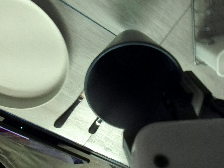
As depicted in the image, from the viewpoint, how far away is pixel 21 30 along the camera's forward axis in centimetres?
33.0

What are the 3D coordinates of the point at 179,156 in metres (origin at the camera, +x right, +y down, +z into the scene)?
(0.028, 0.030, 0.069)

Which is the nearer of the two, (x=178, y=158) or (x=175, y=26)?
(x=178, y=158)

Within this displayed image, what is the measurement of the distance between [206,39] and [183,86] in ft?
0.801

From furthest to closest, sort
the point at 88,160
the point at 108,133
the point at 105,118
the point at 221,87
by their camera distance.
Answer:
the point at 88,160 → the point at 108,133 → the point at 221,87 → the point at 105,118

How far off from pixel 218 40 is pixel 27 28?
1.156 feet

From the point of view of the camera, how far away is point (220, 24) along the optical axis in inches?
12.42

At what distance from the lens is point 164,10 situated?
1.010 feet

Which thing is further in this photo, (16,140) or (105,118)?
(16,140)

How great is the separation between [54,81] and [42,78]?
1.06 inches

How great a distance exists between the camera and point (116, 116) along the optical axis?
0.160 m

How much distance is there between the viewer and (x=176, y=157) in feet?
0.226

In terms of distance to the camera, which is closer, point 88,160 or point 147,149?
point 147,149

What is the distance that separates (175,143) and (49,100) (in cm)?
34.6

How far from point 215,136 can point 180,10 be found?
11.44 inches

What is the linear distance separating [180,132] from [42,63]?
1.113 feet

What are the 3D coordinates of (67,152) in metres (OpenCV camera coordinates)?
(-0.121, 0.186, 0.459)

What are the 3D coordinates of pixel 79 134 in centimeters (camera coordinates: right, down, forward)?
(-8.6, 13.6, 45.1)

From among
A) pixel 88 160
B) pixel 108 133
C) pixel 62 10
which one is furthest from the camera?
pixel 88 160

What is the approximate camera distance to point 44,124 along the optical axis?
43.7 cm

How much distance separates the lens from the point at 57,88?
0.374 m

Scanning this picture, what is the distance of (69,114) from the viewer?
418 mm

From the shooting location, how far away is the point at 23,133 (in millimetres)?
435
